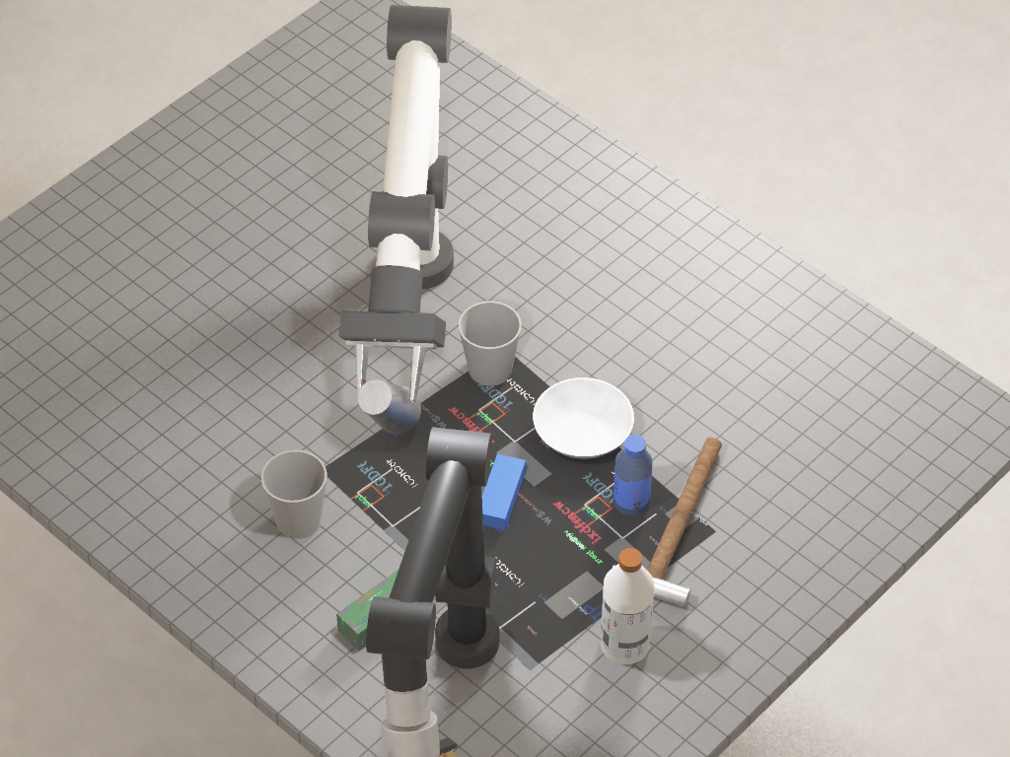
More than 2 metres between the camera and the block at [502, 490]? -> yes
please estimate depth for the cup at [489, 341] -> 3.75 metres
For this image, is the camera closer to the hammer at [680, 525] or not, when compared with the surface at [138, 17]? -> yes
